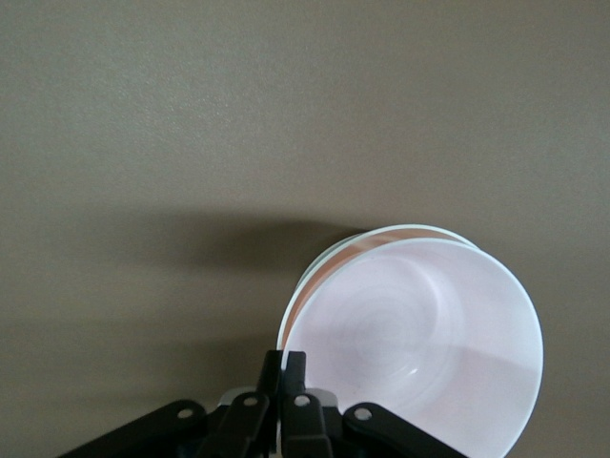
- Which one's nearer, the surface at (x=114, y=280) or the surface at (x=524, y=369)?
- The closer one is the surface at (x=524, y=369).
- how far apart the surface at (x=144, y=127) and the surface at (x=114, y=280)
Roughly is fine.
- roughly 79 millimetres
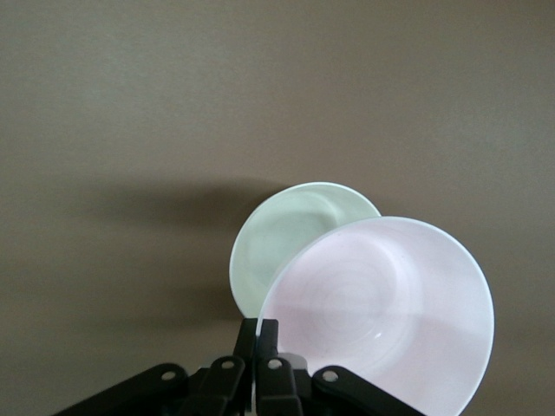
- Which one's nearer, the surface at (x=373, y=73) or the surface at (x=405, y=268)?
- The closer one is the surface at (x=405, y=268).
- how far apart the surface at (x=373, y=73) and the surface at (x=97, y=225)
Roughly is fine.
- roughly 232 millimetres
